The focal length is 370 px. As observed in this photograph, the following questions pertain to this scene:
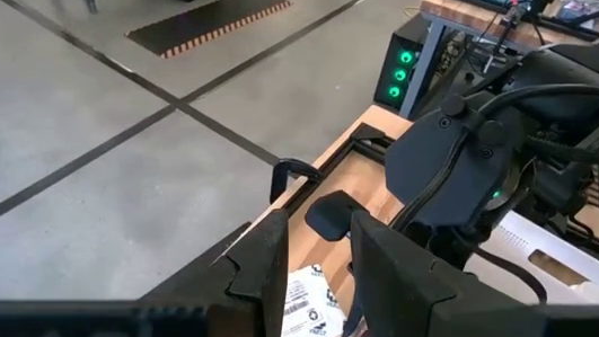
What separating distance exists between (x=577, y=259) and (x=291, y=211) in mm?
413

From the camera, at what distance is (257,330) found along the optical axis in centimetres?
5.8

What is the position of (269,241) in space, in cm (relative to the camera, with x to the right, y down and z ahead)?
(-0.7, 1.7, 8.3)

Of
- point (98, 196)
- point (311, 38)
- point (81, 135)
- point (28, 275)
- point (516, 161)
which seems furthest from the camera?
point (311, 38)

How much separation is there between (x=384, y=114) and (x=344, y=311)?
1.720 feet

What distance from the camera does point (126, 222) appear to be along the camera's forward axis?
1.60 m

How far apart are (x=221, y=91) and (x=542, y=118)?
2.31 m

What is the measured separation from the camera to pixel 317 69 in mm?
2707

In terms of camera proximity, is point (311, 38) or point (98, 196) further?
point (311, 38)

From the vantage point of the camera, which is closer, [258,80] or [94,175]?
[94,175]

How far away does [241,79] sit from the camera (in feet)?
8.30

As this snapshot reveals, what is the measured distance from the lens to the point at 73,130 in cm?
198.7

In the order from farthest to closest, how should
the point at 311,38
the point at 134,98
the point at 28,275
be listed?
the point at 311,38 → the point at 134,98 → the point at 28,275

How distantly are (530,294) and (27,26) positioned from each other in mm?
3494

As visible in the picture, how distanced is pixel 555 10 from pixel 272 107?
4.901ft

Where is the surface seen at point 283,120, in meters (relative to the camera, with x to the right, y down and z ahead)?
(-0.099, -0.298, 2.246)

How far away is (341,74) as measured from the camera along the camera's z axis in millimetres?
2668

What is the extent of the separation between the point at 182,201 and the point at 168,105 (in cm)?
79.5

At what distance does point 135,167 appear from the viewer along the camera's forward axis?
6.053 feet

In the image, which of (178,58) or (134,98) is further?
(178,58)

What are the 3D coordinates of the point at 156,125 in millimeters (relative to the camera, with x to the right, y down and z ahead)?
(-830, -248, 2090)

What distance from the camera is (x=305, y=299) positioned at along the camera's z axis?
51.9cm

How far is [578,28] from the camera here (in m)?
1.40
